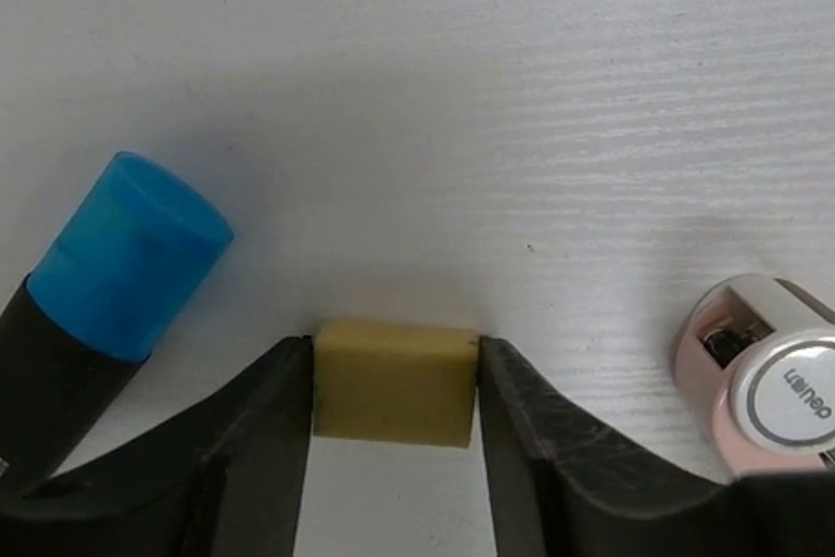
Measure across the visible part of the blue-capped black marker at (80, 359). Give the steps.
True size ~ 2.6 cm
Endpoints: (8, 306), (122, 389)
Size in the image = sqrt((122 - 8)**2 + (389 - 306)**2) = 141 px
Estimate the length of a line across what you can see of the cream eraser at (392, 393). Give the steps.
True size ~ 2.4 cm
Endpoints: (388, 442), (398, 324)
Size in the image = sqrt((398 - 388)**2 + (442 - 324)**2) = 118 px
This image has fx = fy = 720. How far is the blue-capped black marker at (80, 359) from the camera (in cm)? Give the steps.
Depth = focal length * true size / size in the image = 720 * 2.6 / 141 = 13.3 cm
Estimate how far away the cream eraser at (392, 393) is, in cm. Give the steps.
Depth = focal length * true size / size in the image = 720 * 2.4 / 118 = 14.6 cm
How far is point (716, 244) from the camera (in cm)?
14.2
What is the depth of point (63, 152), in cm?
13.8
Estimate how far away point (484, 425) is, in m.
0.14
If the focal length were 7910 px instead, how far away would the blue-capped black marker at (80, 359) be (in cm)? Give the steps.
Depth = focal length * true size / size in the image = 7910 * 2.6 / 141 = 145.9 cm
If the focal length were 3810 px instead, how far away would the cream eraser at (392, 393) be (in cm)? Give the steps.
Depth = focal length * true size / size in the image = 3810 * 2.4 / 118 = 77.5 cm
